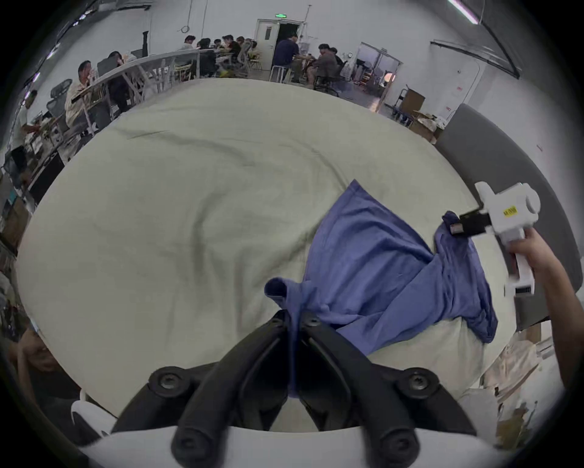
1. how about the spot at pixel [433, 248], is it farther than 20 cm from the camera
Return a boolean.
true
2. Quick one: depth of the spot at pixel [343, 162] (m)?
0.371 m
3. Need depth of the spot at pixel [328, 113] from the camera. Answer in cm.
58.0 cm
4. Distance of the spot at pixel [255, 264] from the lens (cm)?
20.1 cm
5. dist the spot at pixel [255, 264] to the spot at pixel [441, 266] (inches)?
12.6 in
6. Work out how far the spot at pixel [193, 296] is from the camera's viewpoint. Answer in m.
0.163 m
